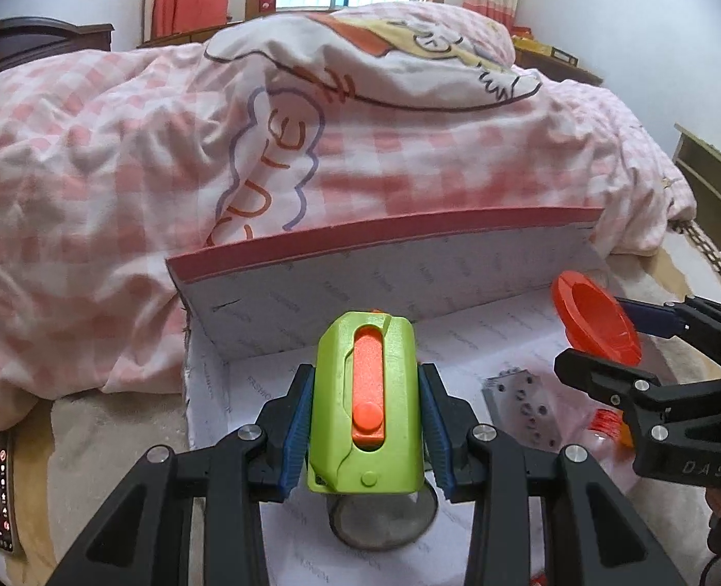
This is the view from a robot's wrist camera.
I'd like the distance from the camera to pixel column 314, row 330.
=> Roughly 18.5 cm.
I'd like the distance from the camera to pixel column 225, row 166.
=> Roughly 15.9 cm.
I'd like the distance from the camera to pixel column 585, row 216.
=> Roughly 17.6 cm.
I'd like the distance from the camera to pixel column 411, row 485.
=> Roughly 8.7 cm.
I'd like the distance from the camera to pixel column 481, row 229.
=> Roughly 16.0 cm.
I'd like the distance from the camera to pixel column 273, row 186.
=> Roughly 18.3 cm.
